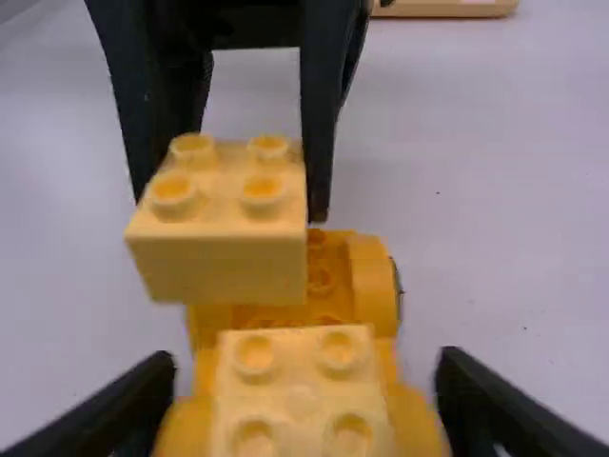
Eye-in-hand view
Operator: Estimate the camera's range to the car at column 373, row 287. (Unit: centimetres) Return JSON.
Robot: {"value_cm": 9.6}
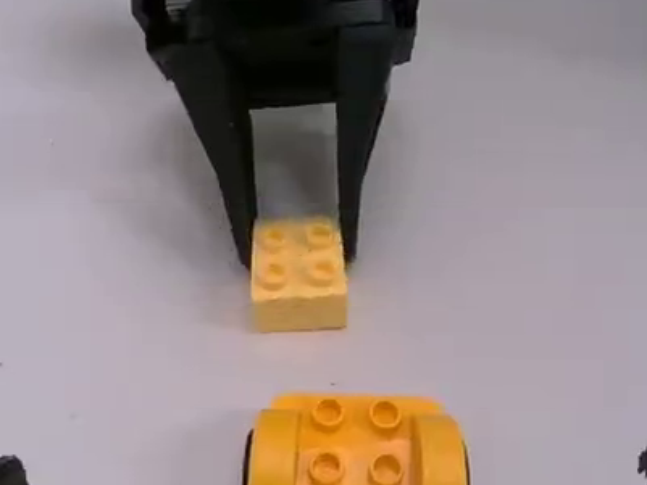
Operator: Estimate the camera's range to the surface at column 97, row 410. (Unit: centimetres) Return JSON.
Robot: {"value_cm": 20.2}
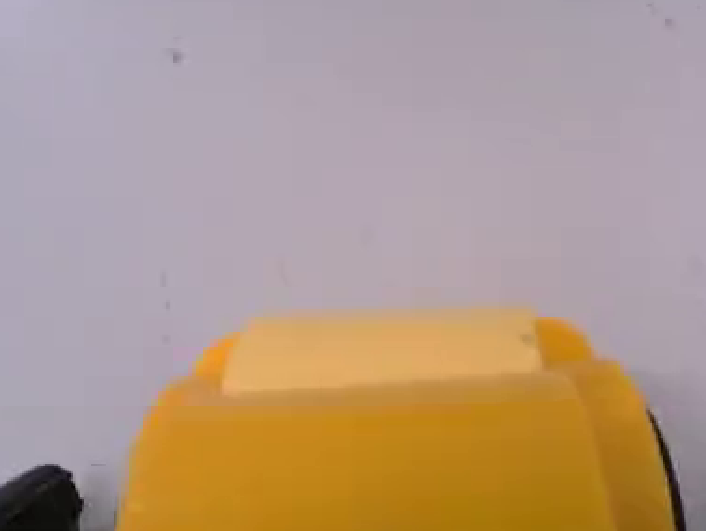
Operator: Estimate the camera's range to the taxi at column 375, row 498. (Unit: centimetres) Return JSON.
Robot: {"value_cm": 6.2}
